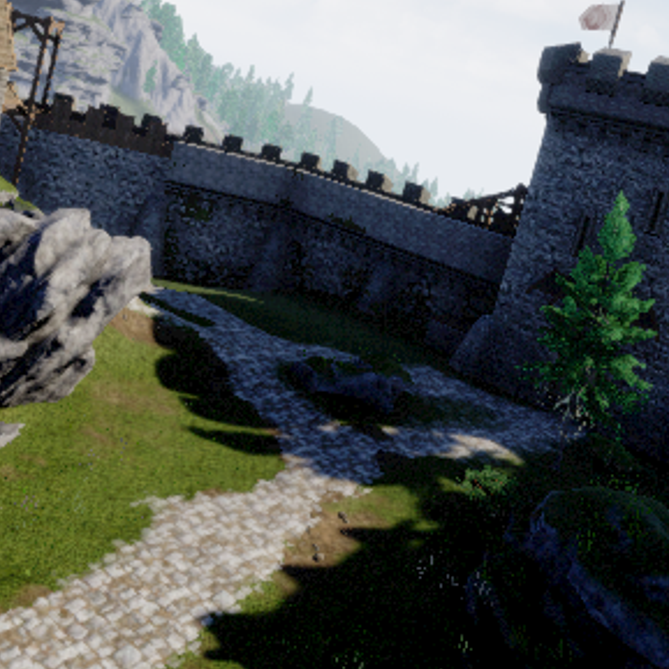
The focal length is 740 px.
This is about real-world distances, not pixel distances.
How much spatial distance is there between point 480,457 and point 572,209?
13594 mm

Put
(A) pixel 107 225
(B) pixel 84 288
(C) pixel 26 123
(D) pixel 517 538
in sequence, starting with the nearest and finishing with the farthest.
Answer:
(B) pixel 84 288 → (D) pixel 517 538 → (C) pixel 26 123 → (A) pixel 107 225

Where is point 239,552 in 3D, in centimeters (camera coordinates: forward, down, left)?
(2008, 514, 237)

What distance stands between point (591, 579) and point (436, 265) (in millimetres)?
26951

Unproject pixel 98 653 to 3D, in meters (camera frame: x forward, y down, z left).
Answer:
(15.89, 5.89, 4.55)

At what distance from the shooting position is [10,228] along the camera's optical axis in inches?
777

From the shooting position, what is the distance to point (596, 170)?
34.6 m

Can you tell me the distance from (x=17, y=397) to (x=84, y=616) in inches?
268

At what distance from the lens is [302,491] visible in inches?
933

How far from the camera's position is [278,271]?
162 feet

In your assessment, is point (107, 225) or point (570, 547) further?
point (107, 225)

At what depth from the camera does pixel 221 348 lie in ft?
101

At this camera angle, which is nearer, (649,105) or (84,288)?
(84,288)

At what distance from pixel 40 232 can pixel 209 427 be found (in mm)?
8853

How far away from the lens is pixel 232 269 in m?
50.2

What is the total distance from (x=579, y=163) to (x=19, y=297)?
2632cm

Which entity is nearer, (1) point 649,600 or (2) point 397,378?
(1) point 649,600

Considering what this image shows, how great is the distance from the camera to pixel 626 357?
26.9m

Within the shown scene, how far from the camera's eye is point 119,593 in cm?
1752

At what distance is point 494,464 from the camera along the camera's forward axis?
2905 cm

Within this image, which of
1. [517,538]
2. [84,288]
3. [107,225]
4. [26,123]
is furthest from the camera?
[107,225]

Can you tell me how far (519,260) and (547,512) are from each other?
18169 mm

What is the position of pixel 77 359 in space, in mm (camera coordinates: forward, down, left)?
(22239, 535, 7501)
